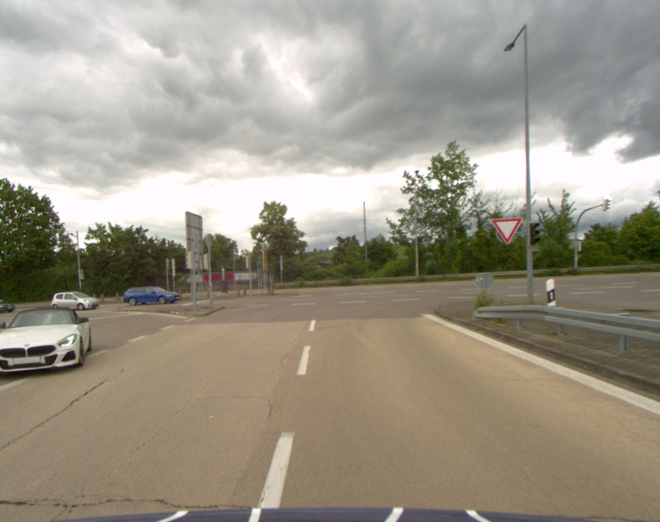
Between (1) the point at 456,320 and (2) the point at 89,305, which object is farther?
(2) the point at 89,305

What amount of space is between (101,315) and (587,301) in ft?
82.8

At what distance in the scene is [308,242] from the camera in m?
50.2

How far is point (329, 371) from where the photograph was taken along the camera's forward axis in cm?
789

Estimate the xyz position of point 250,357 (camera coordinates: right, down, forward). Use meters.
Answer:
(-1.87, 2.23, 9.37)

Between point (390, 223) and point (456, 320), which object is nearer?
point (456, 320)

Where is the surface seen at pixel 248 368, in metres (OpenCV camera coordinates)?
(-1.68, 2.18, 8.18)

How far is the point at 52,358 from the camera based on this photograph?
7.28 metres

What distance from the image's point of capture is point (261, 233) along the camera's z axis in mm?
49553

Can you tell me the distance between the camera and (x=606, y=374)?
6.84 metres

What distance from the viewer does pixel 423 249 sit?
48478 millimetres

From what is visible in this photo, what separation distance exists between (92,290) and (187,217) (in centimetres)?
3362

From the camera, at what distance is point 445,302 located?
2241cm

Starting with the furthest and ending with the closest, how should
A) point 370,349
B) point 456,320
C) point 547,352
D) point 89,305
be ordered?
point 89,305 → point 456,320 → point 370,349 → point 547,352

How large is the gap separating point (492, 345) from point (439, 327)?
338cm

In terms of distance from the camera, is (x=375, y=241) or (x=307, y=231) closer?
(x=307, y=231)

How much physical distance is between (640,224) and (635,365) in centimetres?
4615

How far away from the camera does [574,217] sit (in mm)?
48584

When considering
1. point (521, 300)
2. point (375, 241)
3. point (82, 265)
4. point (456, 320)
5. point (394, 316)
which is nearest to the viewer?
point (456, 320)

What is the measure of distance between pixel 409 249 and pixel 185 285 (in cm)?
2994

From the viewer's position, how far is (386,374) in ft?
24.7

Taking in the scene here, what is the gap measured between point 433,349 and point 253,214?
139ft

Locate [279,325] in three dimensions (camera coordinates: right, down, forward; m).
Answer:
(-1.98, 2.41, 15.36)
